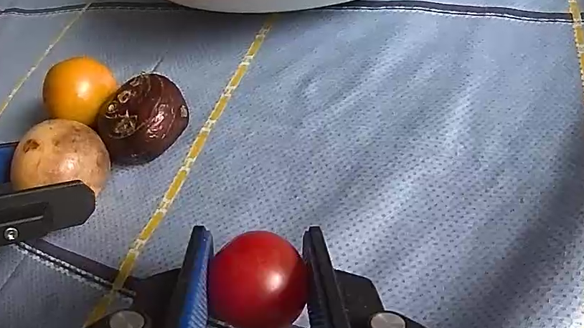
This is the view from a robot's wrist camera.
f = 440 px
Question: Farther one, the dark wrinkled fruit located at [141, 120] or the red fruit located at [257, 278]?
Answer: The dark wrinkled fruit is more distant.

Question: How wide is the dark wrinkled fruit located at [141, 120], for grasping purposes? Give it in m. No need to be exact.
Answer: Approximately 0.04 meters.

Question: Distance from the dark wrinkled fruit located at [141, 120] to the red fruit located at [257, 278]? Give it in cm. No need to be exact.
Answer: They're about 10 centimeters apart.

